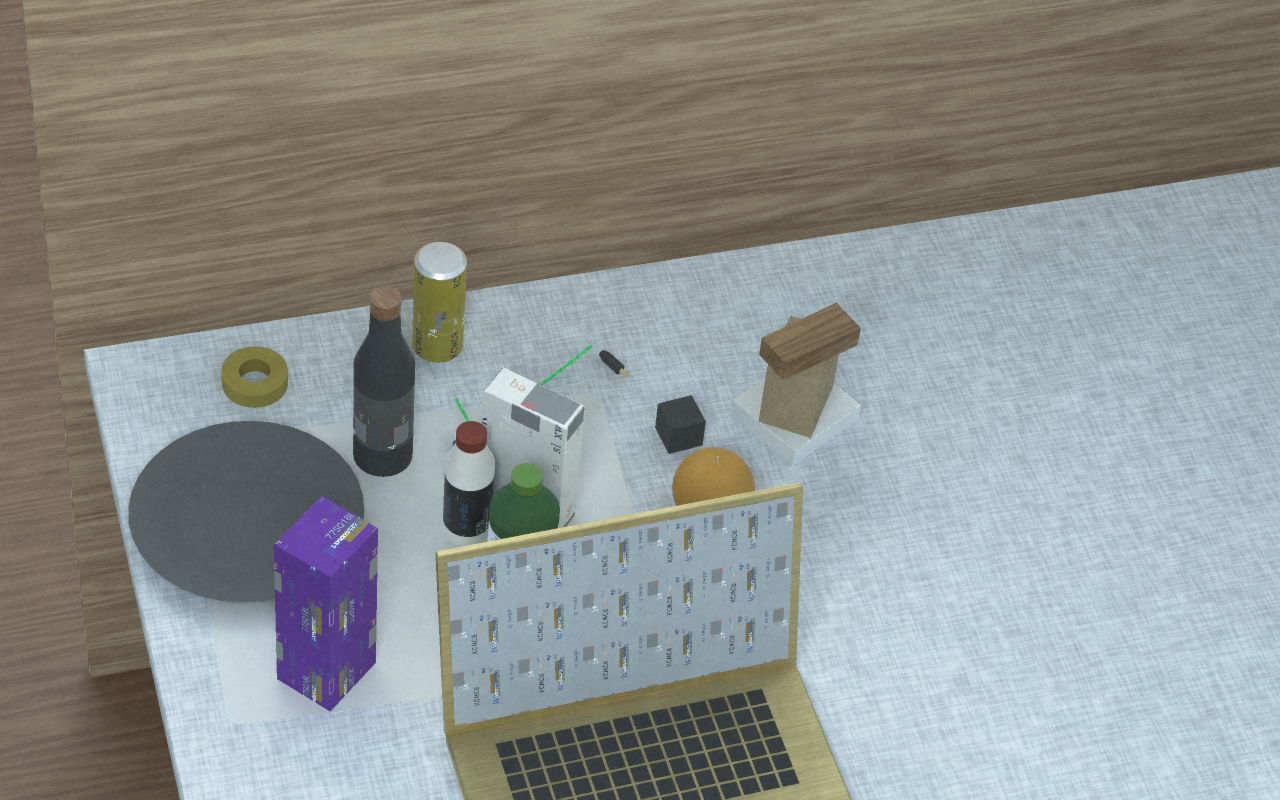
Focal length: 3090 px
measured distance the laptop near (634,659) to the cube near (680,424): 0.32 m
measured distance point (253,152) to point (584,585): 0.76 m
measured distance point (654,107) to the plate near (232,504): 0.72 m
